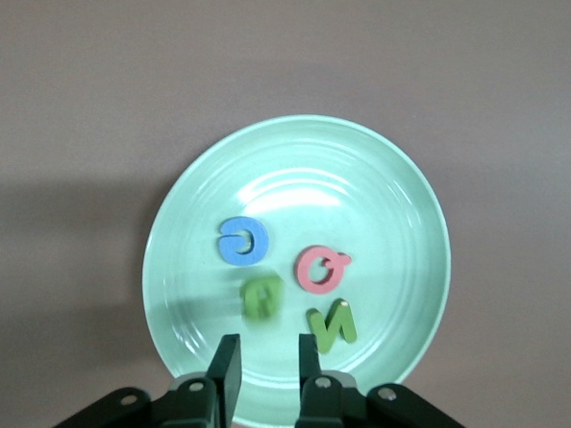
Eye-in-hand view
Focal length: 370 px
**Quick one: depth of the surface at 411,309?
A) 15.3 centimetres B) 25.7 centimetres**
B)

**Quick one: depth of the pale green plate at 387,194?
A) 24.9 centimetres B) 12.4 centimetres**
A)

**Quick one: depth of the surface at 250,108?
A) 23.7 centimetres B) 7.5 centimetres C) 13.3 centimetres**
A)

